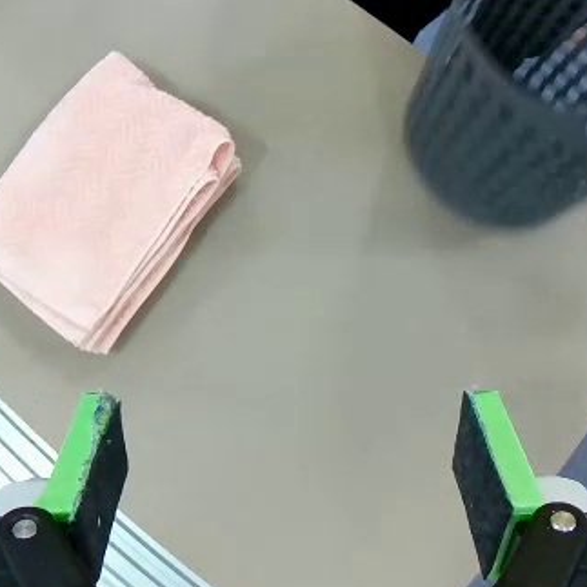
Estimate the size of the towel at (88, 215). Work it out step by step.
Physical size ≈ 25.3 cm
Edges: (24, 302), (177, 99)
Size in pixels = √((177 − 24)² + (302 − 99)²) = 254 px
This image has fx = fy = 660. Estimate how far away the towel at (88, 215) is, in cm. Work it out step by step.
Distance from the camera = focal length × physical size / size in pixels = 660 × 25.3 / 254 = 65.7 cm
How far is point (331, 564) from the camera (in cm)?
62.7
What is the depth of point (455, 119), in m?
0.56
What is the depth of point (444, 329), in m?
0.67
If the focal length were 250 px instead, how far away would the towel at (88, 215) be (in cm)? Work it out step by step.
Distance from the camera = focal length × physical size / size in pixels = 250 × 25.3 / 254 = 24.9 cm
